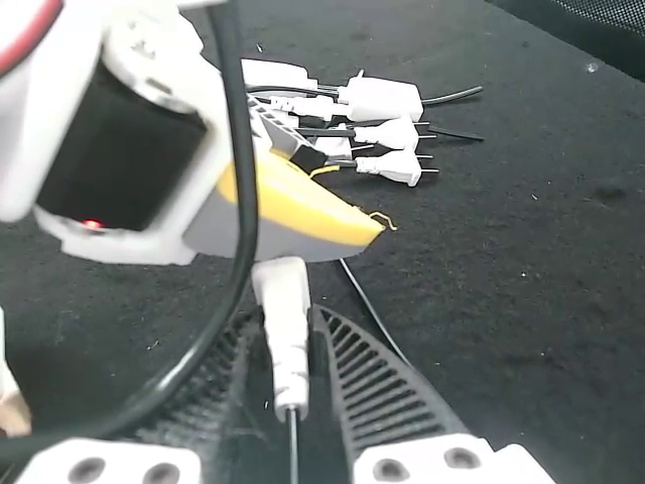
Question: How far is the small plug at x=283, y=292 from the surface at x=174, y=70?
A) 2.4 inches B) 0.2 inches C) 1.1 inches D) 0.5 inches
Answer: A

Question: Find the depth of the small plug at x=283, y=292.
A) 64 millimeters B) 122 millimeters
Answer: B

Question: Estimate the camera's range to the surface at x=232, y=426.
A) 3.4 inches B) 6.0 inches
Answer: A

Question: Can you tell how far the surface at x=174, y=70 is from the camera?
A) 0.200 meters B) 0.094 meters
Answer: B

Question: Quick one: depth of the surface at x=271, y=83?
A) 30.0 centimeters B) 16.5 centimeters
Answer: A

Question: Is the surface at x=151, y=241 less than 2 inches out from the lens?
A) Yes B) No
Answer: B

